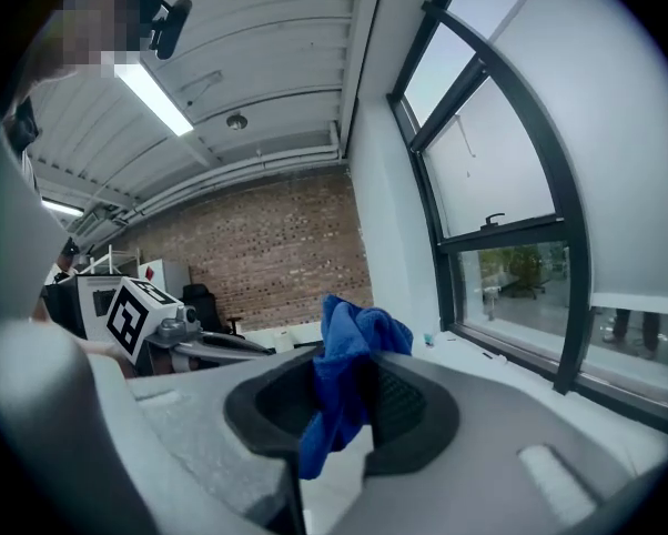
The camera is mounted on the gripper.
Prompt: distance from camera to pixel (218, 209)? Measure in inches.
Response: It's about 85.6 inches away.

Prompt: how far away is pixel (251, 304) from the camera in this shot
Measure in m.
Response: About 2.221 metres.

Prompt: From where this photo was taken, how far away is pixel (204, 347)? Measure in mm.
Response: 142 millimetres, roughly.

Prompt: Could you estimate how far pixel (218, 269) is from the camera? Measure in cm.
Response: Approximately 218.3 centimetres.

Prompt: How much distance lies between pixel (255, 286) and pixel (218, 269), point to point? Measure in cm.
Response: Close to 64.2 centimetres.

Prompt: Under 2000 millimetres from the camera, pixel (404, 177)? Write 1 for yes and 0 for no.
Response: 1

